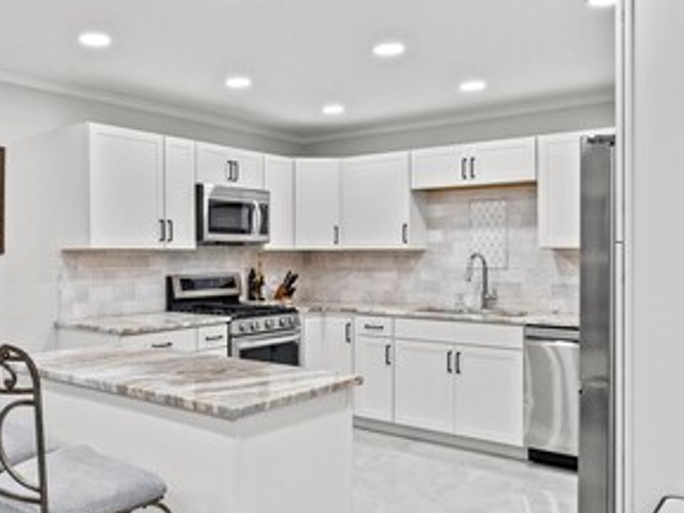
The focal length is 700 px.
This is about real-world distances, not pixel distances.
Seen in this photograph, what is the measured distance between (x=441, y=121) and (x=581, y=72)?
4.73 feet

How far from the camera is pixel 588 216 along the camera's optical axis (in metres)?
2.81

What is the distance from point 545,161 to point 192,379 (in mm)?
3508

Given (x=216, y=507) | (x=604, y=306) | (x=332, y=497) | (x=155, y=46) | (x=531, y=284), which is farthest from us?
(x=531, y=284)

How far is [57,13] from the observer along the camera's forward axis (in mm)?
2920

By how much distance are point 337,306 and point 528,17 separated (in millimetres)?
2912

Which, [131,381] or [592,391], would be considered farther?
[592,391]

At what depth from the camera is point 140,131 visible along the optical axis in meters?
4.69

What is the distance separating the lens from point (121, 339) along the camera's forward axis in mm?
3994

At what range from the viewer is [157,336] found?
4.13 metres

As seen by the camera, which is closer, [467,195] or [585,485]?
[585,485]

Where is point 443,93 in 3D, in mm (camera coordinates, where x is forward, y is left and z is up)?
(4800, -634, 1081)

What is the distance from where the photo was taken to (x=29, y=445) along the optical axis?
203cm

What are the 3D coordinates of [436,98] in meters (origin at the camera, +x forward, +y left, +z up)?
(4.94, -0.61, 1.08)

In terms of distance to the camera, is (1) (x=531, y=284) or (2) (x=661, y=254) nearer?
(2) (x=661, y=254)

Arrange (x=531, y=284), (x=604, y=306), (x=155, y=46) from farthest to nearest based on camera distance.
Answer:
1. (x=531, y=284)
2. (x=155, y=46)
3. (x=604, y=306)

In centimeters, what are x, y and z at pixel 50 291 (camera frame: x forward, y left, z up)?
(411, 181, -22)

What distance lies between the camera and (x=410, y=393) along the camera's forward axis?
5080mm

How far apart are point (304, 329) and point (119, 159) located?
79.5 inches

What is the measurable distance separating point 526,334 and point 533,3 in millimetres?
2212

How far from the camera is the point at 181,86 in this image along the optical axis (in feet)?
14.2

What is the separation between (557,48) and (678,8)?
6.16ft

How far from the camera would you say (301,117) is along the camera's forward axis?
547cm
